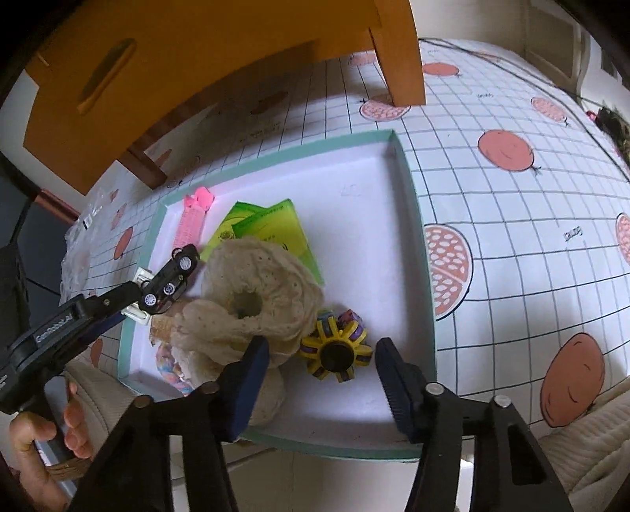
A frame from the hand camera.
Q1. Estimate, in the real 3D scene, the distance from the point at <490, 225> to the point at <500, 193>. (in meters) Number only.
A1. 0.037

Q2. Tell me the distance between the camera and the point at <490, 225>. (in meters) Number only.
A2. 0.144

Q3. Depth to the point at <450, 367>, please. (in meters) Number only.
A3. 0.122

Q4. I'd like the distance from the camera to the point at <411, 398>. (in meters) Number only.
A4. 0.071

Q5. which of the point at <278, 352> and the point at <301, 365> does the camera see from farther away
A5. point at <301, 365>

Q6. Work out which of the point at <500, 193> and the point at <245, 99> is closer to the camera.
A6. point at <500, 193>

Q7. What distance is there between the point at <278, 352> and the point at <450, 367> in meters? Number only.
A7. 0.101

